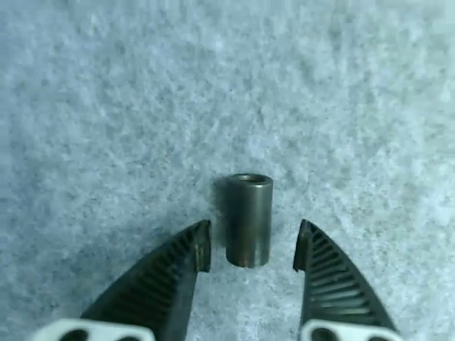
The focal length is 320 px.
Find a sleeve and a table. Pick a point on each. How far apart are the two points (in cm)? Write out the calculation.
Sleeve: pixel (249, 221), depth ≈ 12.1 cm
Table: pixel (106, 84), depth ≈ 12.0 cm
Offset in the image plane ≈ 7.4 cm
Depth offset = 12.1 - 12.0 = 0.1 cm
Straight-line distance = √(offset in the image plane² + depth offset²) = √(7.4² + 0.1²) = 7.4 cm
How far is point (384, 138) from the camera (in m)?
0.133
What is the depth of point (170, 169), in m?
0.128
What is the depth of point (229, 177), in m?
0.130
